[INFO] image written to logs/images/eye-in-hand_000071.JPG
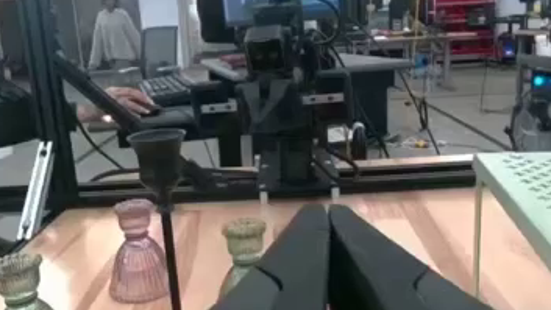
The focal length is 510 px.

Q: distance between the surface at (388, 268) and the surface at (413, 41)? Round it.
4.80 m

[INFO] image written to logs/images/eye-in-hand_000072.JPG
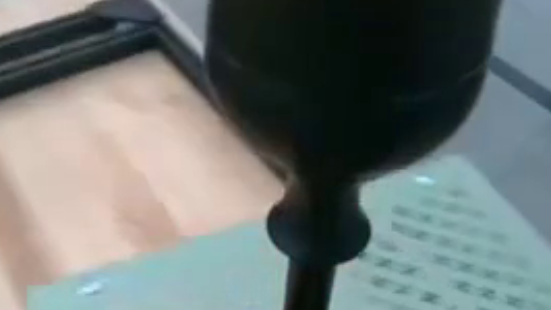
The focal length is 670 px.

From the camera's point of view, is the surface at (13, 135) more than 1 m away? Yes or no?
no

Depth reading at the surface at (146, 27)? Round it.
0.69 m

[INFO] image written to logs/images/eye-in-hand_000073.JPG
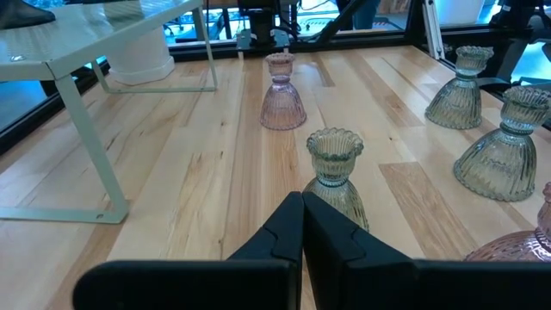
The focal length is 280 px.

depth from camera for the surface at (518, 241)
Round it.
0.18 m

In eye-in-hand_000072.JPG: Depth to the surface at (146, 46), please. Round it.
0.69 m

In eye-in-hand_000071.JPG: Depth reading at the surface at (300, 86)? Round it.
0.58 m

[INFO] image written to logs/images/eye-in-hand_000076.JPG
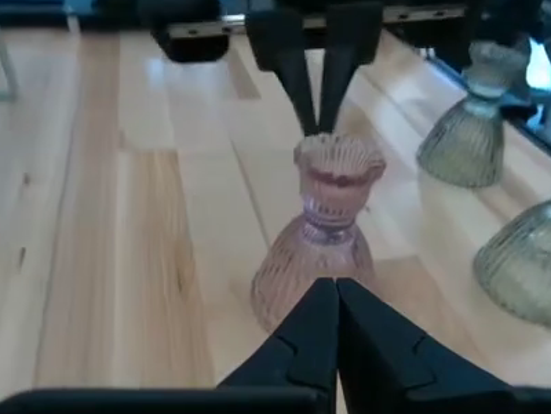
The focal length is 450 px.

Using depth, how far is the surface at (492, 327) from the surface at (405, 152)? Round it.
0.19 m

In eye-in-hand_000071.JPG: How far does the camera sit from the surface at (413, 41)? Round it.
4.59 m

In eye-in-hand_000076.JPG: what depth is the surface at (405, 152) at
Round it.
0.38 m

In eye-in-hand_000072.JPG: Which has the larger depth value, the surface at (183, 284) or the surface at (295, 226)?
the surface at (183, 284)

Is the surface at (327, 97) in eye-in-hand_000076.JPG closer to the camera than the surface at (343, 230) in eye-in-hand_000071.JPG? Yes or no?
no

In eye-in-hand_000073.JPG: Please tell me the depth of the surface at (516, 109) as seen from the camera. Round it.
0.24 m

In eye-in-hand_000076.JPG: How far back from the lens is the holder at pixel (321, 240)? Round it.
0.20 m

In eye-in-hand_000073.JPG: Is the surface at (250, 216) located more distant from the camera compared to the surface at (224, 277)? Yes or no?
yes

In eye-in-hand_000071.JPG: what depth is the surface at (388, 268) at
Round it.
0.07 m

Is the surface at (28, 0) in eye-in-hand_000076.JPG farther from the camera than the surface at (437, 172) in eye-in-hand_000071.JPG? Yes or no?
no

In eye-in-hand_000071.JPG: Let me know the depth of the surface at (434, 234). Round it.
0.61 m

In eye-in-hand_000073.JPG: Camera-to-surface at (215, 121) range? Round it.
0.43 m

